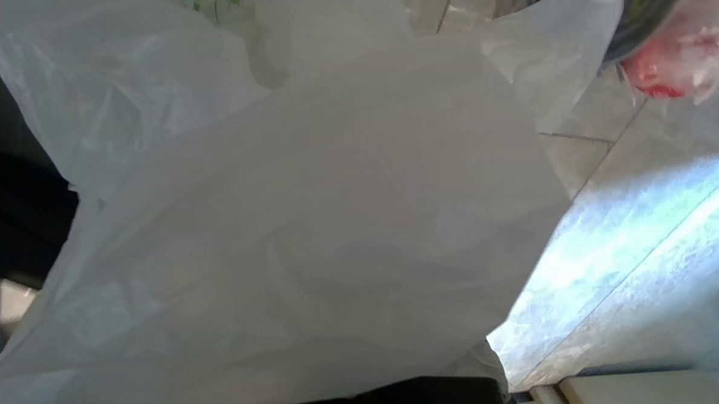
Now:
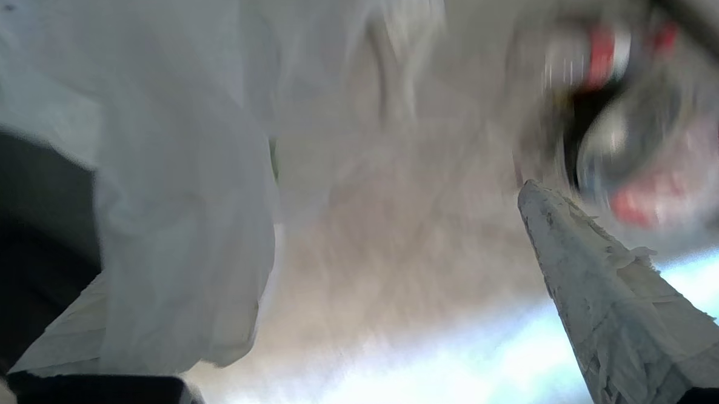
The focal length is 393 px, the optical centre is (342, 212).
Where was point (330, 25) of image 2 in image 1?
out of view
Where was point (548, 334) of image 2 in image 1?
[584, 237]
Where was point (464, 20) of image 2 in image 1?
out of view
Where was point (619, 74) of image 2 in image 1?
out of view
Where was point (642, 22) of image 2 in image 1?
out of view
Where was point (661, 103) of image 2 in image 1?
out of view
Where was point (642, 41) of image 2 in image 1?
out of view
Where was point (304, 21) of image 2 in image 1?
out of view
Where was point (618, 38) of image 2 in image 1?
out of view
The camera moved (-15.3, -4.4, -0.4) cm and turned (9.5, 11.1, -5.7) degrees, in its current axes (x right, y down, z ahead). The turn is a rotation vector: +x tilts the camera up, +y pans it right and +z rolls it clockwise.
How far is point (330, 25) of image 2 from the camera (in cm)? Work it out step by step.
Match in image 1: out of view, so can't triangulate
Depth: about 37.4 cm
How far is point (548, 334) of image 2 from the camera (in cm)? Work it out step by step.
Match in image 1: (584, 237)
Lens distortion: small
With the camera's turn undone = (584, 237) rotated by (-9.5, -11.1, 5.7) degrees = (488, 317)
Shift in x = 488 - 548 = -60 px
Pixels from centre = 488 - 342 = 146 px
Depth = (focal length * move right - pixels from centre * move ahead) / shift = (393 * (-15.3) - 146 * (-0.4)) / (-60) = (-6012.9 - (-58.4)) / (-60) = -5954.5 / (-60) = 99.2 cm
